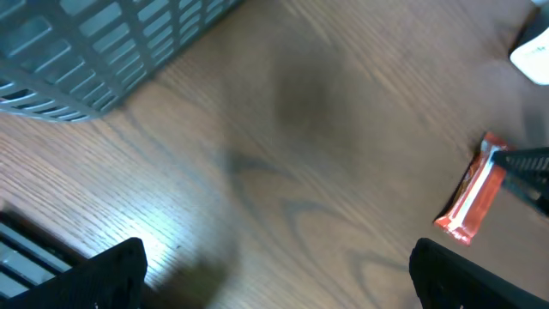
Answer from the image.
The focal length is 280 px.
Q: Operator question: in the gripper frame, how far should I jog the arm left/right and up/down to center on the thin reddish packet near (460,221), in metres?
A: right 0.253 m / down 0.178 m
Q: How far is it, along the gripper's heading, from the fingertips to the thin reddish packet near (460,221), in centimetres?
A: 23.1 cm
